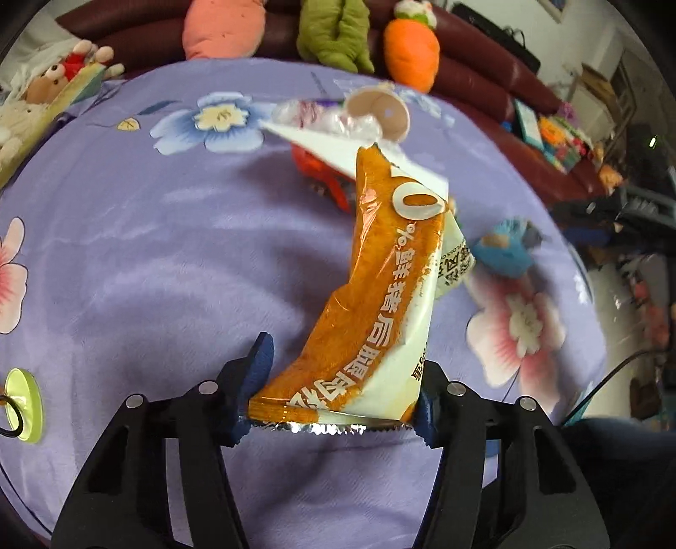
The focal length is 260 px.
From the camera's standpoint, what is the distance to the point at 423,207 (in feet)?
0.288

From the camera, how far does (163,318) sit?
124mm

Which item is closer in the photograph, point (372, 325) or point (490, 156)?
point (372, 325)

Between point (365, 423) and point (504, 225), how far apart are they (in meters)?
0.206

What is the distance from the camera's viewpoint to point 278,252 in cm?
16.5

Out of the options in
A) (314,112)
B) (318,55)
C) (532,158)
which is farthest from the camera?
(532,158)

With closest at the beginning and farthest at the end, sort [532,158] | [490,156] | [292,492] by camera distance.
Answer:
1. [292,492]
2. [490,156]
3. [532,158]

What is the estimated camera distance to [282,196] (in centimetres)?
19.3

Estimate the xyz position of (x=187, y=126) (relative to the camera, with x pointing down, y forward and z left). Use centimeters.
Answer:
(-16.2, 22.0, 15.6)

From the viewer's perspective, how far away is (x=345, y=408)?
0.070 m

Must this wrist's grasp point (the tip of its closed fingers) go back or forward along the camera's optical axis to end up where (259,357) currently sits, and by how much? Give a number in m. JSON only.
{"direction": "back", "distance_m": 0.033}

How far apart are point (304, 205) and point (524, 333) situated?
22.7cm

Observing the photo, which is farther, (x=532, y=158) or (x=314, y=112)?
(x=532, y=158)

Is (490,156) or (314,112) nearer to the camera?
(314,112)

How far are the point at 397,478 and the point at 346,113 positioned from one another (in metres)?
0.286

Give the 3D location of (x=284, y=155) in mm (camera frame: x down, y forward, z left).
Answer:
(-112, 222, 43)

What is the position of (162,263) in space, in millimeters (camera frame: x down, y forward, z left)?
(-7, 140, 106)

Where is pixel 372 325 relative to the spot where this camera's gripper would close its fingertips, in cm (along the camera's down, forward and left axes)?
(-1.8, -4.8, -1.4)

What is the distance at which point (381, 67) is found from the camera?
0.734 meters

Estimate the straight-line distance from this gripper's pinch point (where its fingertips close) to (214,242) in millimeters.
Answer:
97

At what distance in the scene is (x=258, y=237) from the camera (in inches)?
6.61

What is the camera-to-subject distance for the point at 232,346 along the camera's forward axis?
127 millimetres

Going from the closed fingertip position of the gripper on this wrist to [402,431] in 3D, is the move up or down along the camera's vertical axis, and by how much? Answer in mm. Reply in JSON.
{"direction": "down", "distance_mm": 52}

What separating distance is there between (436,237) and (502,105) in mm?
1553

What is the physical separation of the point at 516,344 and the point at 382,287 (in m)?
0.179

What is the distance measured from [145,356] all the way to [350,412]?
114 mm

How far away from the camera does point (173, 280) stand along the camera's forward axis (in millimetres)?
136
